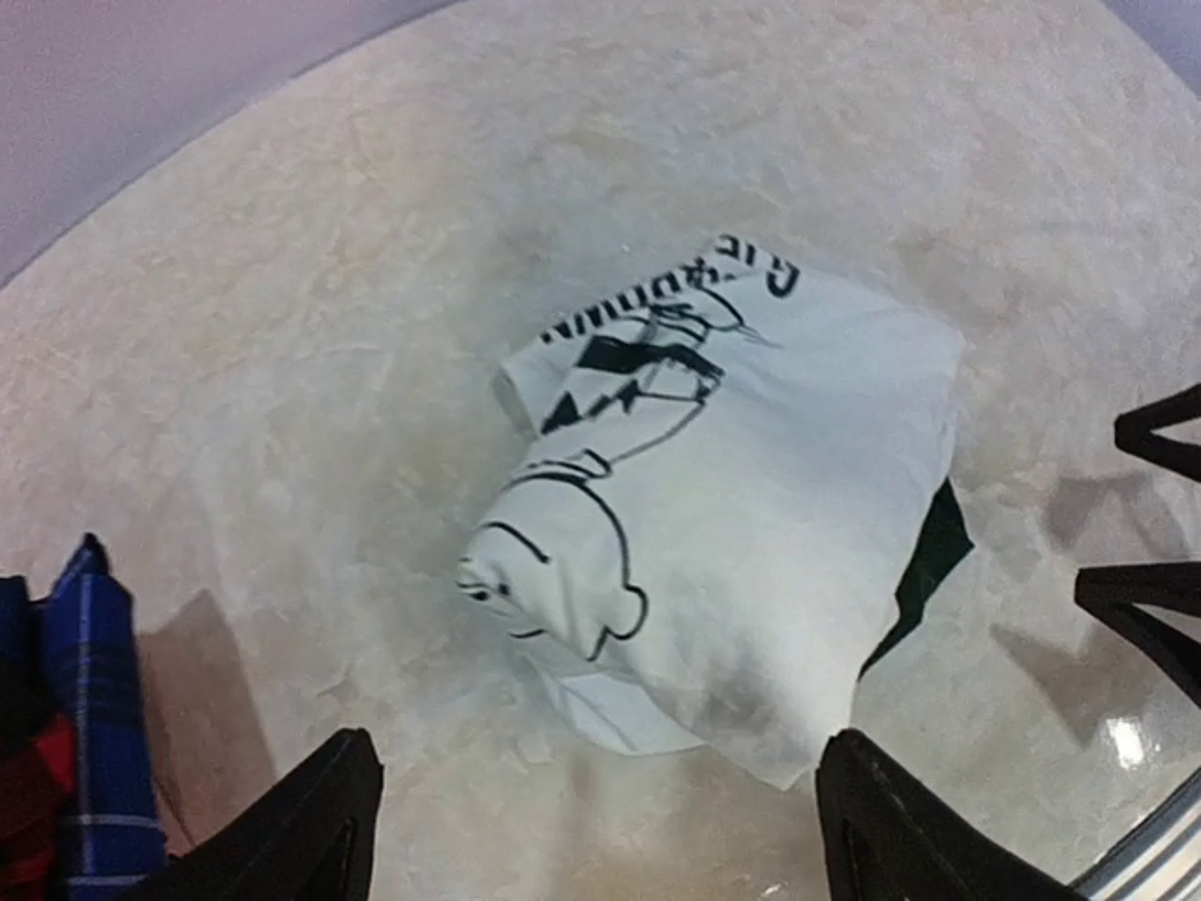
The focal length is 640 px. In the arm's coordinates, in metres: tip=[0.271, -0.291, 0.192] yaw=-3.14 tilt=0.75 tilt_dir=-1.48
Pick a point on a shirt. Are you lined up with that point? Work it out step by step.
Shirt: at (751, 528)
Where the gripper would land if lowered straight down: (633, 693)
Gap right in the image ≈ 0.038 m
Gap up in the image ≈ 0.055 m
Image right, in the arm's axes = (cos(yaw), sin(yaw)) = (cos(-3.14), sin(-3.14)) = (-1.000, -0.002)
Image up, in the arm's axes = (-sin(yaw), cos(yaw)) = (0.002, -1.000)
Move = gap right × image right + gap up × image up = 0.038 × (-1.000, -0.002) + 0.055 × (0.002, -1.000) = (-0.038, -0.055) m
Target = tip + move = (0.271, -0.291) + (-0.038, -0.055) = (0.233, -0.346) m
Length of the move = √((-0.038)² + (-0.055)²) = 0.067 m
Lined up (within 0.02 m)? 0.067 ≥ 0.02, so no
